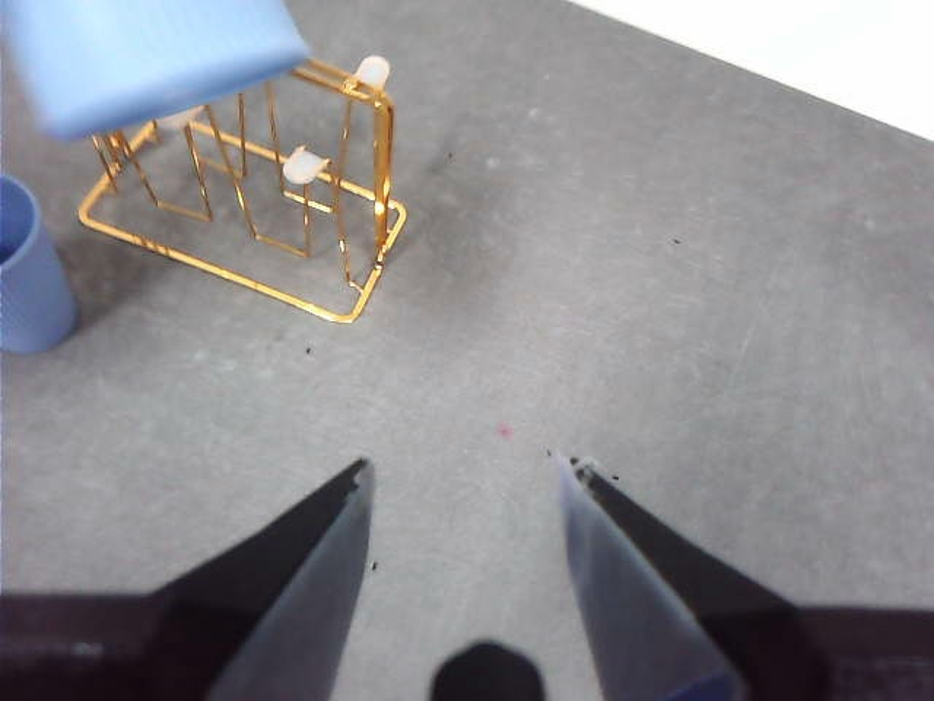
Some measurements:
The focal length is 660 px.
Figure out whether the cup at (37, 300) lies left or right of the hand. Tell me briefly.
left
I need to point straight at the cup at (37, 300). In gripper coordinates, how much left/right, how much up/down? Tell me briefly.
You'd move 0.270 m to the left and 0.047 m down.
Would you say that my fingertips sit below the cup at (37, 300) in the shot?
Yes.
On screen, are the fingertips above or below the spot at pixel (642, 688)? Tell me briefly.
In the shot, the fingertips are above the spot at pixel (642, 688).
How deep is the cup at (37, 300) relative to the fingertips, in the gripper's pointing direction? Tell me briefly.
Roughly 0.274 m ahead of the tips.
